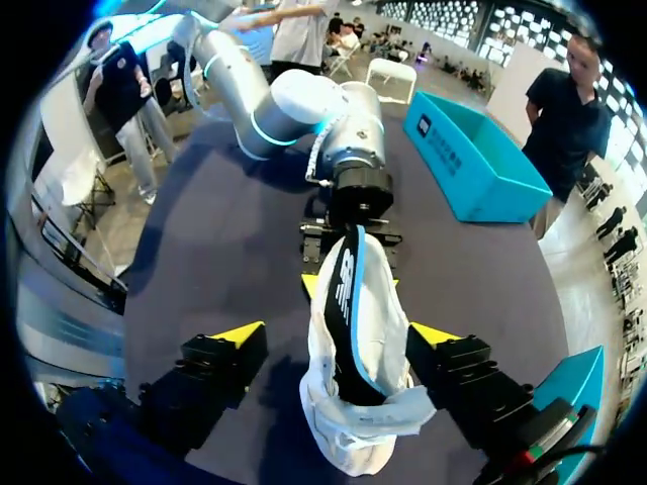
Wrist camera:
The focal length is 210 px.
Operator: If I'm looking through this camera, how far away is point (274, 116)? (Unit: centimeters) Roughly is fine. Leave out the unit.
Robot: 25
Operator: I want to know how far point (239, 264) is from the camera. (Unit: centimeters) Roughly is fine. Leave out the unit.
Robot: 29
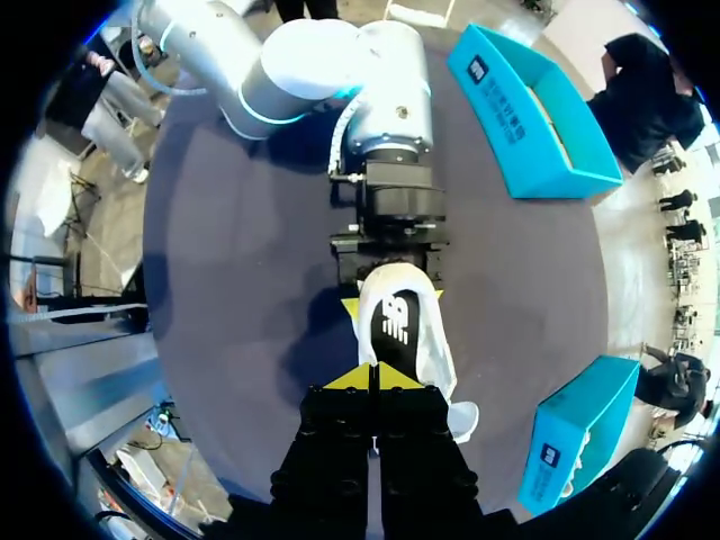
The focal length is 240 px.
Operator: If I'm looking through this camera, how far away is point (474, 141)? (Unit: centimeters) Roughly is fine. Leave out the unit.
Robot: 35
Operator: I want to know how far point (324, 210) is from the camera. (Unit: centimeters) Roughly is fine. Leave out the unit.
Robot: 30
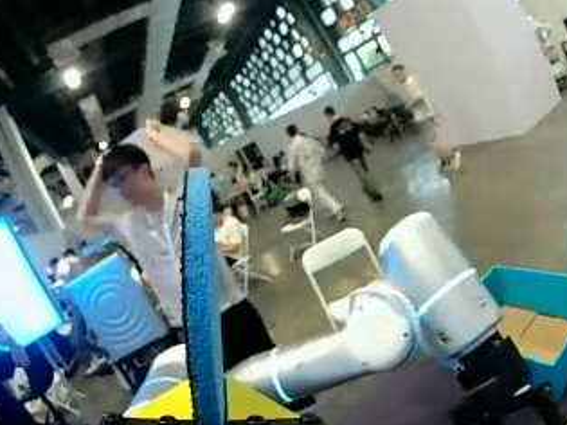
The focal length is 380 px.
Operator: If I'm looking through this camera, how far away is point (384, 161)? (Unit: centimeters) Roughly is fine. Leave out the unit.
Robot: 727
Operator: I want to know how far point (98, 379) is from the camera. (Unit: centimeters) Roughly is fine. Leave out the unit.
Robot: 388
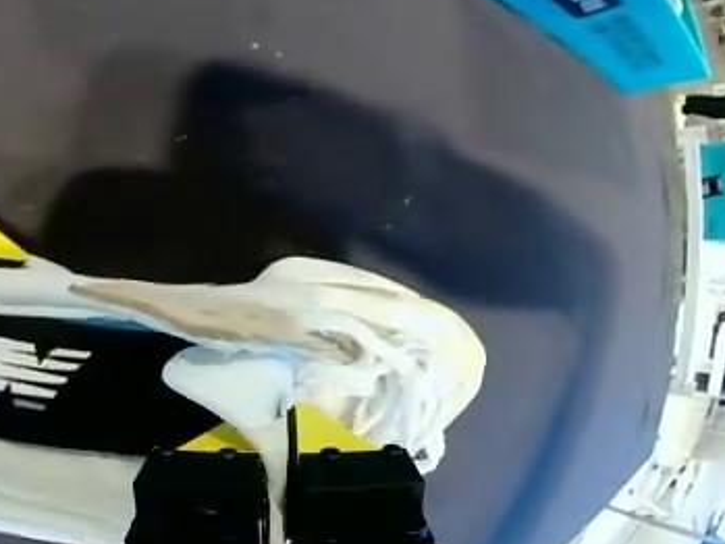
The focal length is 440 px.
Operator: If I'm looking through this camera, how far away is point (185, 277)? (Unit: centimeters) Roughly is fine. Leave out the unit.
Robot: 19
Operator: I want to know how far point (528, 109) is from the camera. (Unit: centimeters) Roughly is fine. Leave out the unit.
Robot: 34
